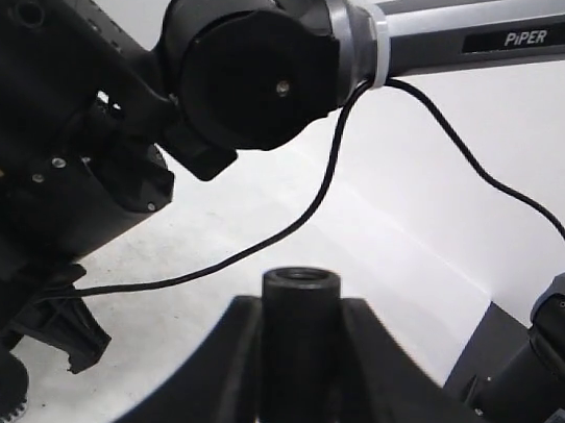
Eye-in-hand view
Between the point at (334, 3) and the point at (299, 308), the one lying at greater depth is the point at (334, 3).
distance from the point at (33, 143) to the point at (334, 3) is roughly 14.1 centimeters
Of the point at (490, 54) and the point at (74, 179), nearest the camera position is the point at (74, 179).
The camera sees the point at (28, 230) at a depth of 22.0 centimeters.
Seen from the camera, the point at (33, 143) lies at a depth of 19.2 centimeters.
